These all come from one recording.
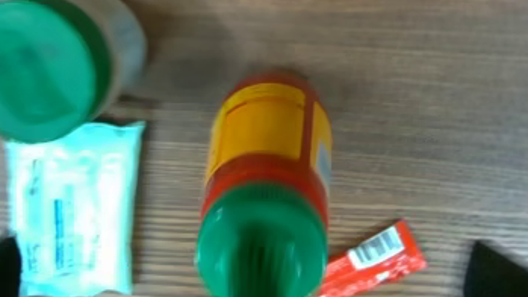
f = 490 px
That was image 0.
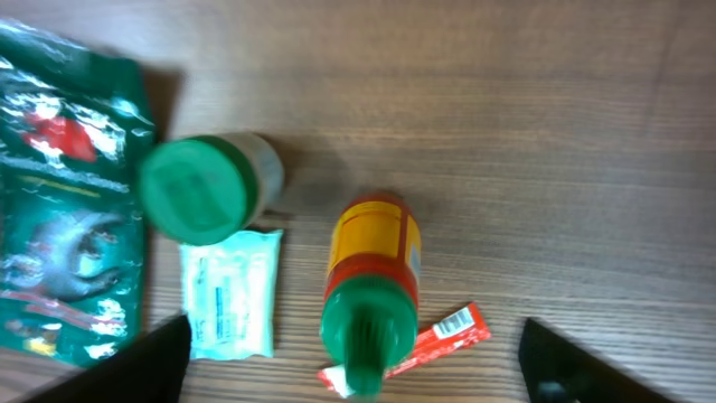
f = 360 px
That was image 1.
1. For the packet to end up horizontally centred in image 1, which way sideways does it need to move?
right
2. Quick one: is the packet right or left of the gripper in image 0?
left
